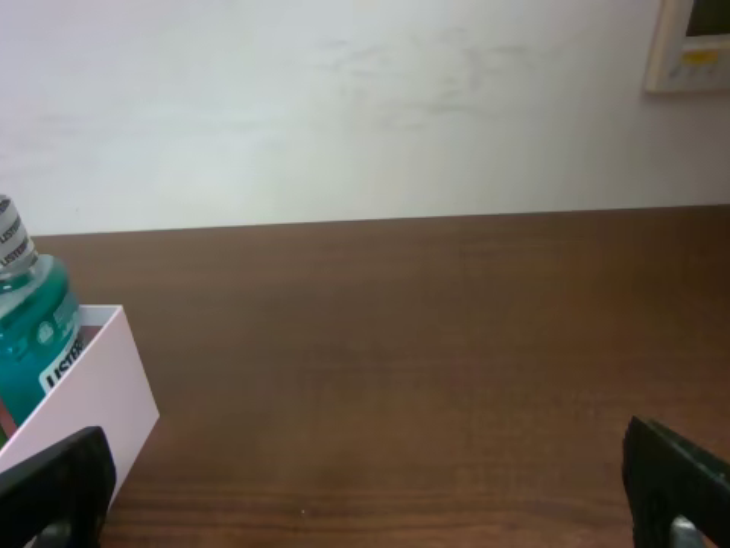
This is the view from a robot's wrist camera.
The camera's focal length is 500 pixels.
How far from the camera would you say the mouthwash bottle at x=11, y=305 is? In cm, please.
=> around 21.8 centimetres
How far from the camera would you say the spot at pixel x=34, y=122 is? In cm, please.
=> around 55.6 centimetres
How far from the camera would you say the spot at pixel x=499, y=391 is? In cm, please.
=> around 35.2 centimetres
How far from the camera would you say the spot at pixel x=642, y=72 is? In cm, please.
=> around 53.5 centimetres
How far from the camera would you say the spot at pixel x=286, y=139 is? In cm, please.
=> around 57.0 centimetres
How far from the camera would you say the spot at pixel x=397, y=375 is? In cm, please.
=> around 37.0 centimetres
